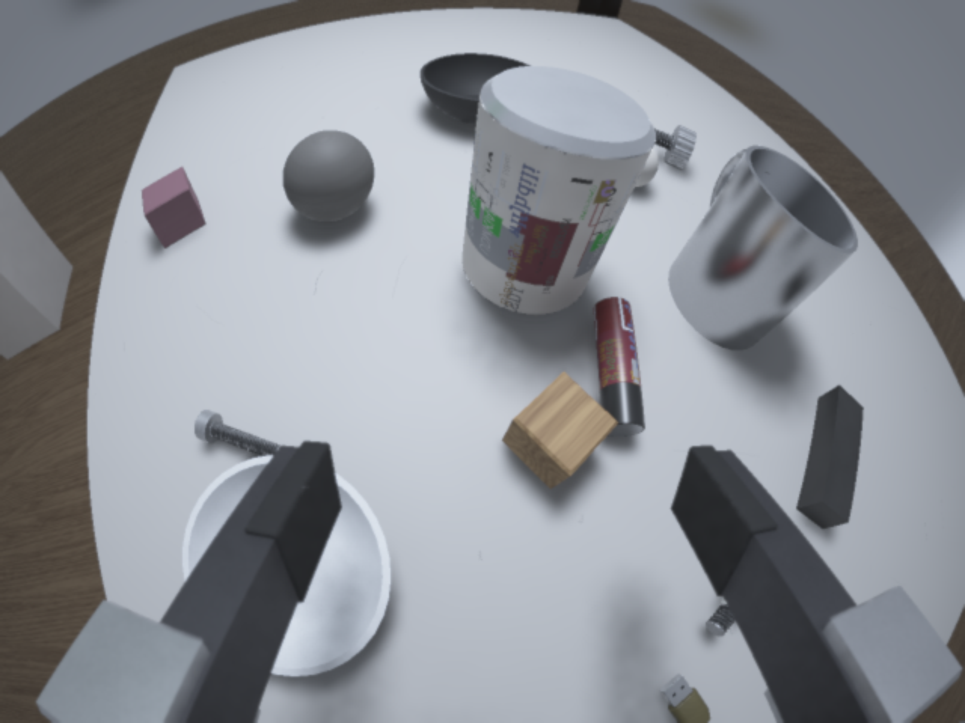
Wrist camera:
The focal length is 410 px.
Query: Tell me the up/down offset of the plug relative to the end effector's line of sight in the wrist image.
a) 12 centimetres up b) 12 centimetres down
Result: b
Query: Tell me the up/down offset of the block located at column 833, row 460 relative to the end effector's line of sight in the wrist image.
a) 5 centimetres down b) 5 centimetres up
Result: a
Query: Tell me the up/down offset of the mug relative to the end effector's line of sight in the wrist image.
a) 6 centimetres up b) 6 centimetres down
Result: a
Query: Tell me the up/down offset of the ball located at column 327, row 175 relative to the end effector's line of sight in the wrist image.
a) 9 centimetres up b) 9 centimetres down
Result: a
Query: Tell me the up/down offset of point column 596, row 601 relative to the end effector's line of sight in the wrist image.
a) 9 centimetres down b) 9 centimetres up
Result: a
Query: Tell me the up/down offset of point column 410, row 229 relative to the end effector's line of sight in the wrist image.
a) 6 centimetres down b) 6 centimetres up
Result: b
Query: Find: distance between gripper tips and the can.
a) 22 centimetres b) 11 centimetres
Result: b
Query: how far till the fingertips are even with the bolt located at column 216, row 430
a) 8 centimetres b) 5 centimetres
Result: b
